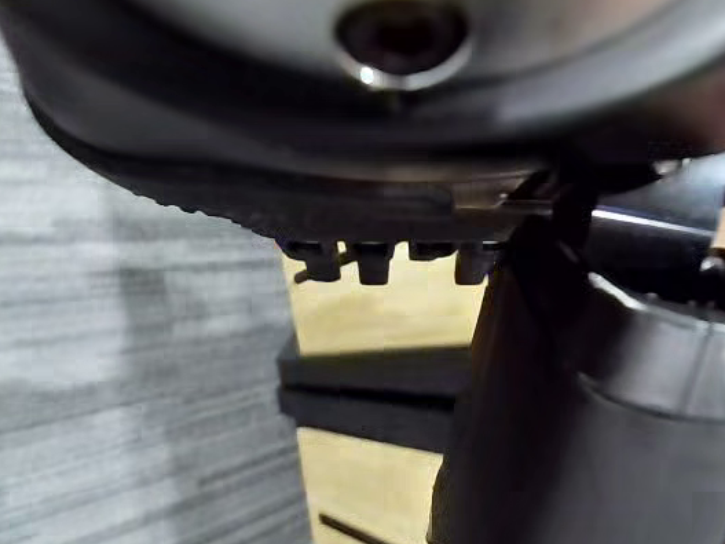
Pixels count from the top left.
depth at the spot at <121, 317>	58.4 cm
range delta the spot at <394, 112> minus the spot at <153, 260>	-56.5 cm
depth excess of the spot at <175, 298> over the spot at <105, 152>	55.9 cm
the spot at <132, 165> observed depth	6.4 cm
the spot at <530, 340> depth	5.2 cm
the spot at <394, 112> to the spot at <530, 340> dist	3.3 cm
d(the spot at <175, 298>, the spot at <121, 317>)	7.0 cm
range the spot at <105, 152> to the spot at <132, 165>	0.4 cm
